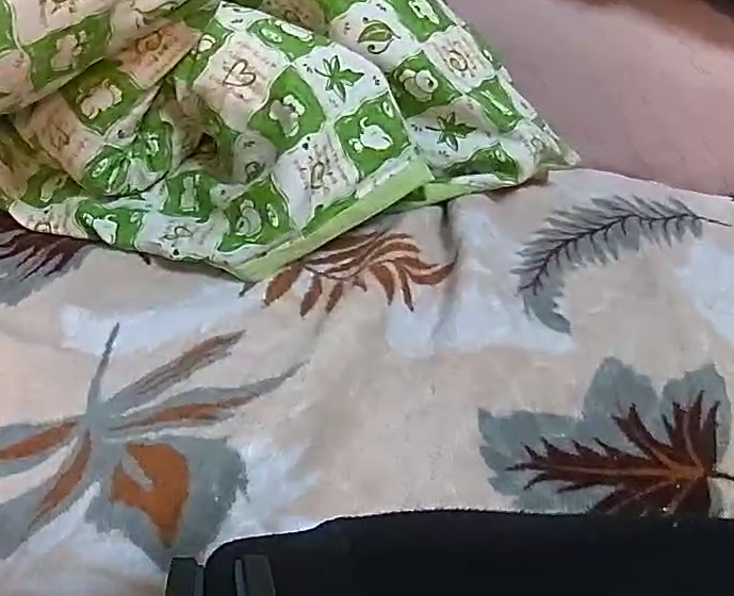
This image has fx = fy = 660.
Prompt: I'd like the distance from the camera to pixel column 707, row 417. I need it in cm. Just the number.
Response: 29.6

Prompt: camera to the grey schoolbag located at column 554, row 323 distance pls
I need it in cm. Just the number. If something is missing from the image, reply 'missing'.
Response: missing

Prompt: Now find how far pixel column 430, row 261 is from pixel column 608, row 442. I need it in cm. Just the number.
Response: 13.1

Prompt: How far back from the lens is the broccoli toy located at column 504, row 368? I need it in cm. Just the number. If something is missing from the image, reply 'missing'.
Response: missing

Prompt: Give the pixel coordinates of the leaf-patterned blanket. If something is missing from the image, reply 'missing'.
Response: column 99, row 425

